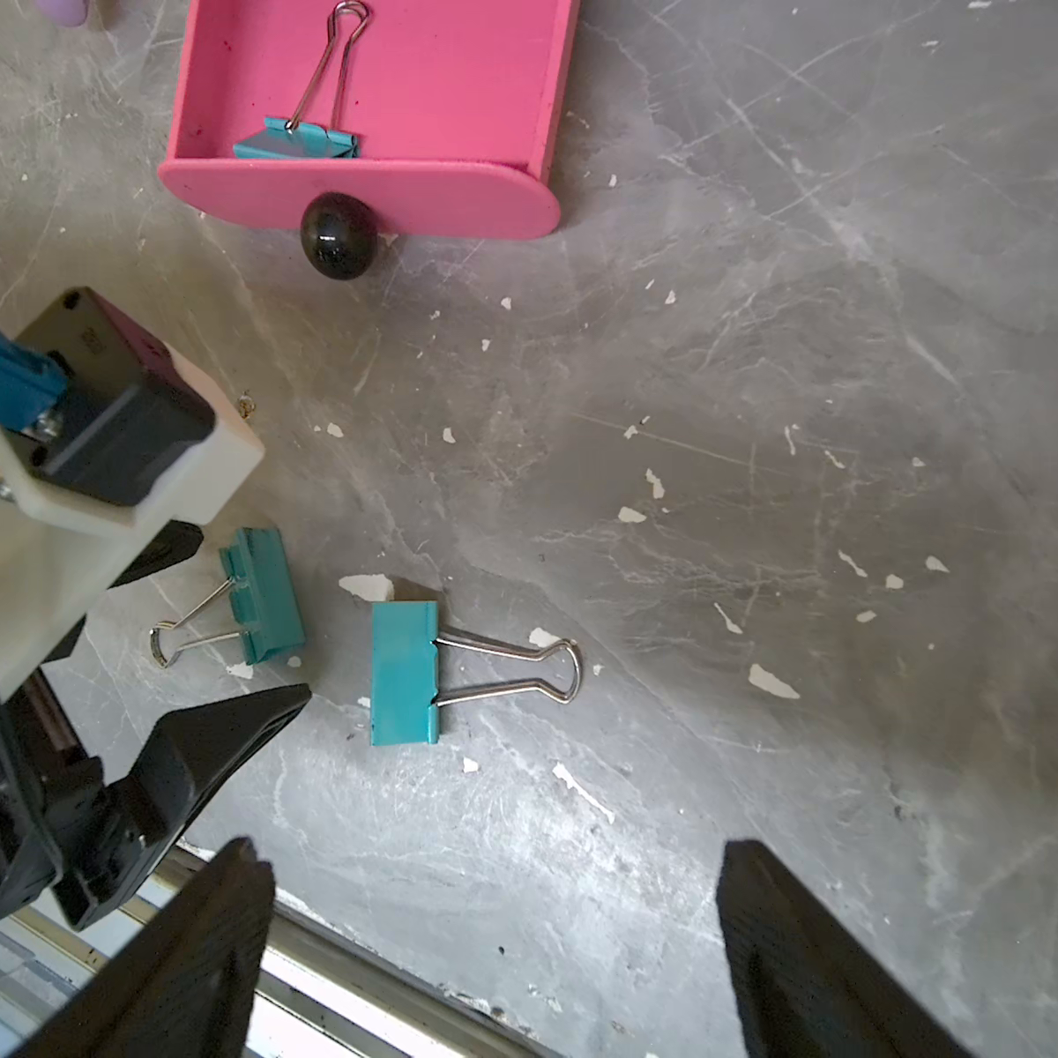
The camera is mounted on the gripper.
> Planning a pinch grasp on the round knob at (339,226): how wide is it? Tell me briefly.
31 mm wide.
